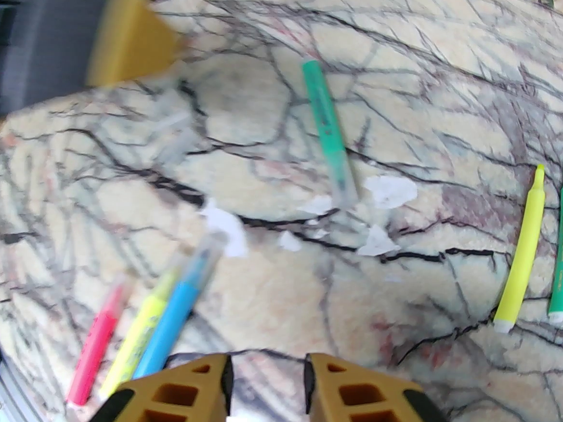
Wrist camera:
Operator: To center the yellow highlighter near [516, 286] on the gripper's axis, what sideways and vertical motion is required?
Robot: right: 0.145 metres, down: 0.036 metres
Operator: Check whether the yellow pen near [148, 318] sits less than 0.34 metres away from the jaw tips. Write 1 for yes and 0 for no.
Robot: 1
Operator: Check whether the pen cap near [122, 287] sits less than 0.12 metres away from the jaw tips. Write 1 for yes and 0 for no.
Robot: 0
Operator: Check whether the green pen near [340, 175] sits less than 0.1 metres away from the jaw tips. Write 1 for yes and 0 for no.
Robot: 0
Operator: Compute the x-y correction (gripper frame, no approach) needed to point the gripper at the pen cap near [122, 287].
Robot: left: 0.113 metres, down: 0.083 metres
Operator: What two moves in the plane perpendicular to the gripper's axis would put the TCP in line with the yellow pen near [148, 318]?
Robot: left: 0.084 metres, down: 0.083 metres
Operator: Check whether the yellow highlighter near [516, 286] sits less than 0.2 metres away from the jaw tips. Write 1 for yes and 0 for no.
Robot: 1
